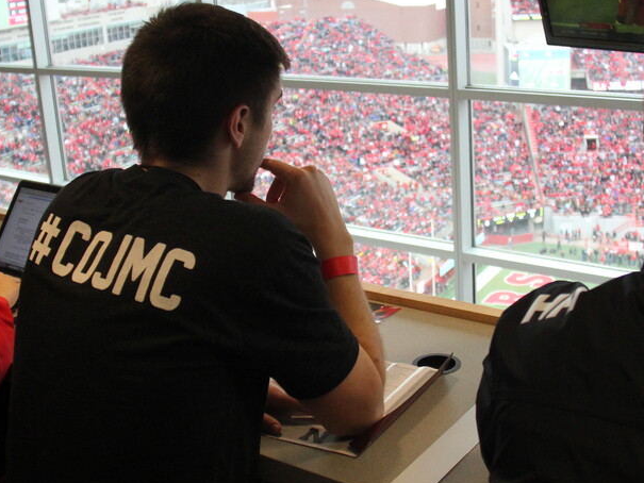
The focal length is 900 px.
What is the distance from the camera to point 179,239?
1137 mm

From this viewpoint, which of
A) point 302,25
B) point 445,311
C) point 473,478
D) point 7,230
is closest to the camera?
point 473,478

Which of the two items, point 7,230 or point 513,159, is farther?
point 513,159

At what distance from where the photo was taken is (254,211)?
3.83 feet

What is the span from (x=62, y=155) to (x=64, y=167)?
0.11 meters

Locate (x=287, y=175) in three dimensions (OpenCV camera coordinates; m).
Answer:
(-0.06, -0.11, 1.51)

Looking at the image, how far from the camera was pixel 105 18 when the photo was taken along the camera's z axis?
20.6ft

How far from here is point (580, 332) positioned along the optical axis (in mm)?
863

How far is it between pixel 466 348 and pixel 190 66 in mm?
783

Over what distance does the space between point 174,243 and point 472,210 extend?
365 centimetres

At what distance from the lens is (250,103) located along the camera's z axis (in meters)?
1.36

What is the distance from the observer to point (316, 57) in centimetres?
516

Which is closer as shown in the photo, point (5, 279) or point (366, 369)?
point (366, 369)

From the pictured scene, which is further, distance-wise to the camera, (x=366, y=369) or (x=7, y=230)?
(x=7, y=230)

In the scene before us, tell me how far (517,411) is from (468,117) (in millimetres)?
3714

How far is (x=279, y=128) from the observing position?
5476 millimetres

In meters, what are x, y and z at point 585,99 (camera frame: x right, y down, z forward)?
(1.16, -0.62, 3.90)

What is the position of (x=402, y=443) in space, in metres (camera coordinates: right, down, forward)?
(0.13, 0.31, 1.39)

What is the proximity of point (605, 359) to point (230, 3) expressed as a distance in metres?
4.97

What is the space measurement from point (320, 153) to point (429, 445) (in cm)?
411

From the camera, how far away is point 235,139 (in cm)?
134

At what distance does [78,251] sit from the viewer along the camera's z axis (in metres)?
1.22

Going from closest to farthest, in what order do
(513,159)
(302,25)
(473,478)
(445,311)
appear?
(473,478) → (445,311) → (513,159) → (302,25)
